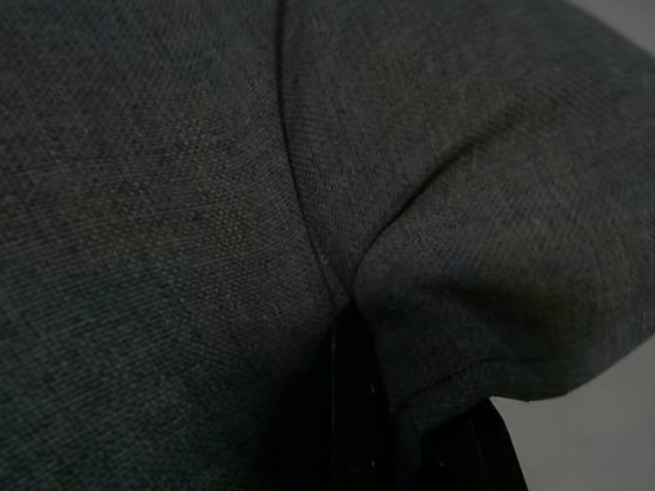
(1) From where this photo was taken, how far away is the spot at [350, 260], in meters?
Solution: 0.088 meters.
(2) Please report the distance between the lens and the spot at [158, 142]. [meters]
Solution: 0.079 meters.
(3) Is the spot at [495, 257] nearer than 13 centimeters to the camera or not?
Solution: Yes.
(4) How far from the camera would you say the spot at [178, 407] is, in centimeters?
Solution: 7.1 centimeters.
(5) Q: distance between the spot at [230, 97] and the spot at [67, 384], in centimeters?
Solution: 5.3 centimeters.
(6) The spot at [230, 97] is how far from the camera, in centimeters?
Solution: 8.6 centimeters.
